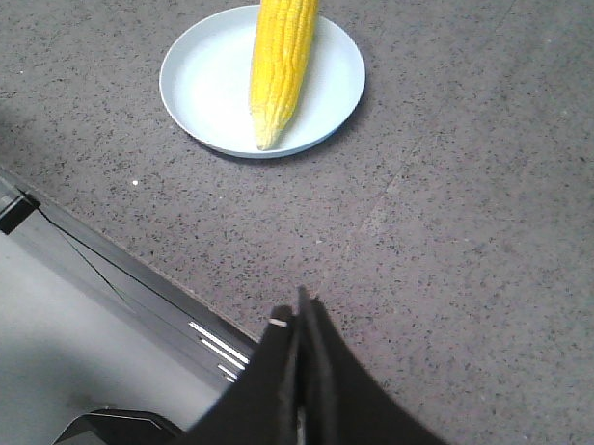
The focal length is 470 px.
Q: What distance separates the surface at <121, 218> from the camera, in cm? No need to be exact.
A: 37 cm
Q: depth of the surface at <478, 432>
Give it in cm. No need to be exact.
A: 30 cm
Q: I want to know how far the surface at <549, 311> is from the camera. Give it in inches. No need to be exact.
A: 13 in
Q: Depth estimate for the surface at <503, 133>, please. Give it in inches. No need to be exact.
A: 16 in
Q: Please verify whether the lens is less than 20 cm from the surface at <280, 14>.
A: no
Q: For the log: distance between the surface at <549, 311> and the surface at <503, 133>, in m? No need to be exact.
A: 0.16 m
